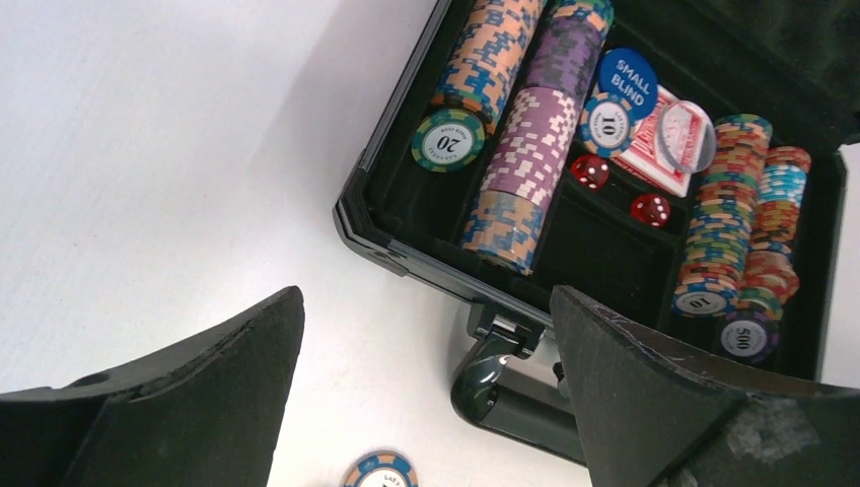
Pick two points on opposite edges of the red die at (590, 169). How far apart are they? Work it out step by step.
Physical span: about 2.2 cm
Endpoints: (576, 160), (606, 180)
Span in pixels = sqrt((606 - 576)^2 + (180 - 160)^2) = 36 px
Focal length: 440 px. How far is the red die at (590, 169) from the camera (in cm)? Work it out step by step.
Depth = focal length * physical span / span in pixels = 440 * 2.2 / 36 = 26.9 cm
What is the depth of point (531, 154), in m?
0.229
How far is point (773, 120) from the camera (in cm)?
29.9
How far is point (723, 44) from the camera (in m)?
0.277
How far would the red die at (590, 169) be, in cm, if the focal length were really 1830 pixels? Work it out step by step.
Depth = focal length * physical span / span in pixels = 1830 * 2.2 / 36 = 111.8 cm
